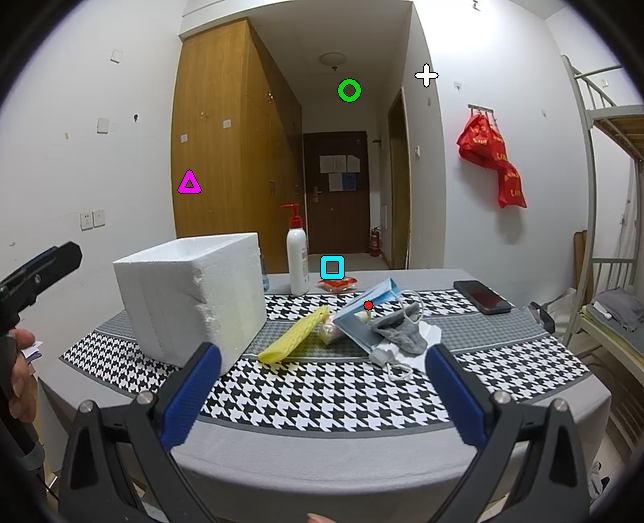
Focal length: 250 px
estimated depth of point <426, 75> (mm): 1151
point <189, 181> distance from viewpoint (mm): 1485
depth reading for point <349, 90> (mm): 2827
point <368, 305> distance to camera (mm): 317
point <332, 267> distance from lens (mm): 3360
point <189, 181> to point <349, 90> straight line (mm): 2758
